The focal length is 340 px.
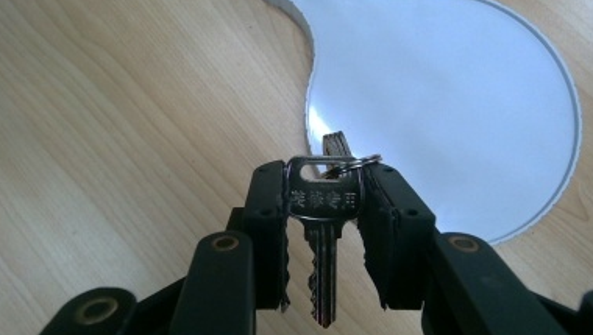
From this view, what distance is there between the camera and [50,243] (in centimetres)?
21.8

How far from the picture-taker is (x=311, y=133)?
0.212 m

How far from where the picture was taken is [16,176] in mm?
225

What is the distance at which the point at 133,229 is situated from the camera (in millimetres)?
218

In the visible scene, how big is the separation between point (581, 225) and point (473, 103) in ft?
0.332

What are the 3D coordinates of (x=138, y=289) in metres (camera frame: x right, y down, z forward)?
(-0.100, 0.077, 0.213)

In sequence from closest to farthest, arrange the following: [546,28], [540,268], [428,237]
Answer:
[428,237] < [540,268] < [546,28]

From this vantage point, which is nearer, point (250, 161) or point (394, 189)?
point (394, 189)

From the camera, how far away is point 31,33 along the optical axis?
24.1 centimetres

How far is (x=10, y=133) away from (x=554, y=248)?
1.198ft

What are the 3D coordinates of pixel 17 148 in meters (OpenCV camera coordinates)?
(-0.190, -0.013, 0.228)

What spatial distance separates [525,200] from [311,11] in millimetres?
178

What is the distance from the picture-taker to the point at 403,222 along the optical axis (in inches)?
2.79

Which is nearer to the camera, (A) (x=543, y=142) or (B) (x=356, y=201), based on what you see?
(B) (x=356, y=201)

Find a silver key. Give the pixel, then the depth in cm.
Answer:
(323, 217), 8.1 cm

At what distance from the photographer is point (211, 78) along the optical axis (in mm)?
232

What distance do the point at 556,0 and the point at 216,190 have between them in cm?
26.6

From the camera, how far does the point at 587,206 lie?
21.3 centimetres
